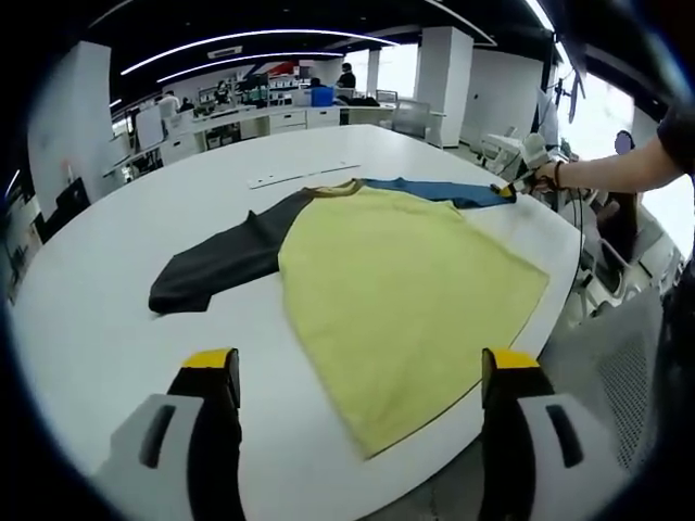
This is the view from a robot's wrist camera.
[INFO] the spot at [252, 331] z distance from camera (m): 0.221
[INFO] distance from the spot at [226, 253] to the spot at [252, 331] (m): 0.140
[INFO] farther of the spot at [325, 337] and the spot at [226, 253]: spot at [226, 253]
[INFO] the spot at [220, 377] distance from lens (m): 0.072
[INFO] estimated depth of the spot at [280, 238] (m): 0.329
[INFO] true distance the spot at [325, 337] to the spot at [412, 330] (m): 0.091
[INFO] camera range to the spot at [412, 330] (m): 0.231
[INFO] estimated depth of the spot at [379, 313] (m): 0.246
